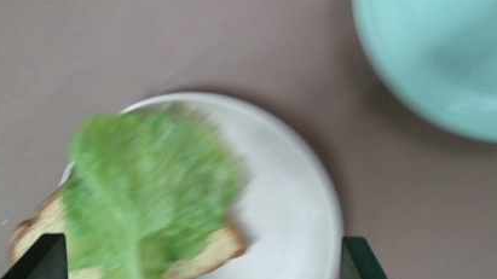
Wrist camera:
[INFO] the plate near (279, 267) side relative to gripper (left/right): right
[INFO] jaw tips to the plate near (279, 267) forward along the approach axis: 16.4 cm
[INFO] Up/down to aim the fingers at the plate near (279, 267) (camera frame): down
